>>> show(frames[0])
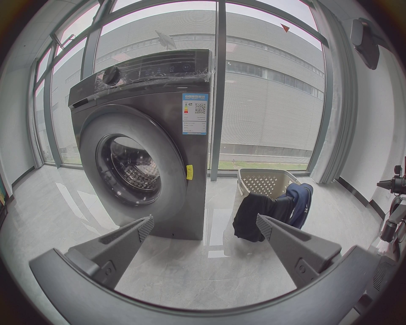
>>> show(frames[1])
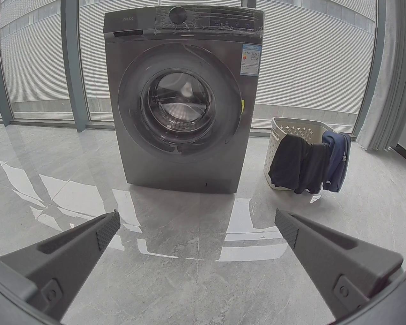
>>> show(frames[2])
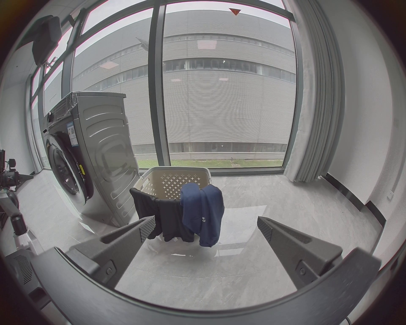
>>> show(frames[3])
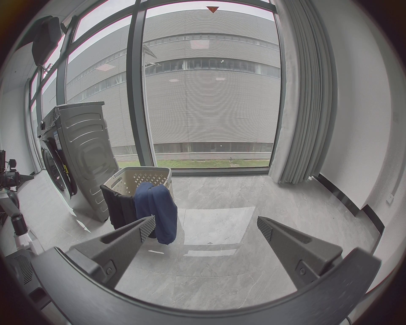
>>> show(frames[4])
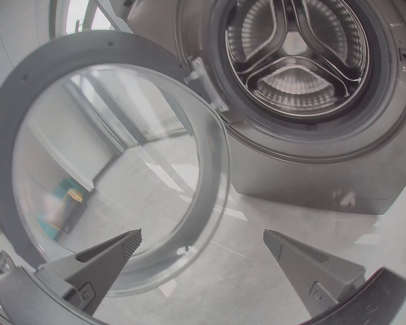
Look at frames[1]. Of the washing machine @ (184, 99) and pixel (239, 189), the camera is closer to the washing machine @ (184, 99).
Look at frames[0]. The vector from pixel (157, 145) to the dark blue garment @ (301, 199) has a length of 25.6 inches.
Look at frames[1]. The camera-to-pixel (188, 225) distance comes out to 28.7 inches.
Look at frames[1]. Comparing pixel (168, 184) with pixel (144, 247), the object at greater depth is pixel (168, 184).
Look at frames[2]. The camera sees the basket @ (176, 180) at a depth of 27.4 inches.
